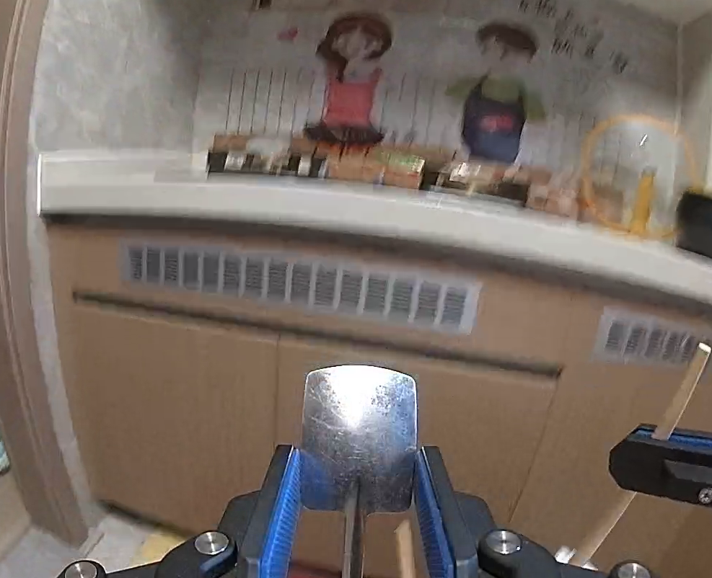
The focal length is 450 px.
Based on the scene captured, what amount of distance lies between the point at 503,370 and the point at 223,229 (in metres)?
0.481

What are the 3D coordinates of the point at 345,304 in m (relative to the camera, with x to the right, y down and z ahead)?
(-0.015, 0.023, 0.658)

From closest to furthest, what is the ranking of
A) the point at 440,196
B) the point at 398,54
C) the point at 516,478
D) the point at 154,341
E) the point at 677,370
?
1. the point at 677,370
2. the point at 516,478
3. the point at 154,341
4. the point at 440,196
5. the point at 398,54

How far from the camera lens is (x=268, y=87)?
1162mm

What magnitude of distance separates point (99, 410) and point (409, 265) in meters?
0.709

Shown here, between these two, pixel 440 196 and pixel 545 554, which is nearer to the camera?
pixel 545 554

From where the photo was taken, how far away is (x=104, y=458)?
0.848 metres

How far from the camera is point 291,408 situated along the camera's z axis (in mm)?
718

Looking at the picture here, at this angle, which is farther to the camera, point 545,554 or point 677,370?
point 677,370

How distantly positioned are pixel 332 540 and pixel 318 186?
667 mm

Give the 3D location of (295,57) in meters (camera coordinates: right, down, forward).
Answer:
(-0.169, -0.659, 1.127)

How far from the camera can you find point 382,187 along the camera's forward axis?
75.1 centimetres

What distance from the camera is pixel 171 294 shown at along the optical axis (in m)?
0.706

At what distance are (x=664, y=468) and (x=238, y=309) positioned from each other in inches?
25.70

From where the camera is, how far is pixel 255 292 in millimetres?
679

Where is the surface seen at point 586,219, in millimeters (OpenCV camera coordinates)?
(599, -197, 1045)

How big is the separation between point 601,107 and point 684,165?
278 mm

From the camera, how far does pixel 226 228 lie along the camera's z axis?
2.168 feet

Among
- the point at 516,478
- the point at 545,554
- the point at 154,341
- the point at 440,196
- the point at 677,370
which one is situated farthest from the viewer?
the point at 440,196

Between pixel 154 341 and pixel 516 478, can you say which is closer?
pixel 516 478

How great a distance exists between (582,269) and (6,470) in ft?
5.134

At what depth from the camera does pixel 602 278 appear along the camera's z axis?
1.902 ft

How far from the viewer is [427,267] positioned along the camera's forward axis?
2.046 ft
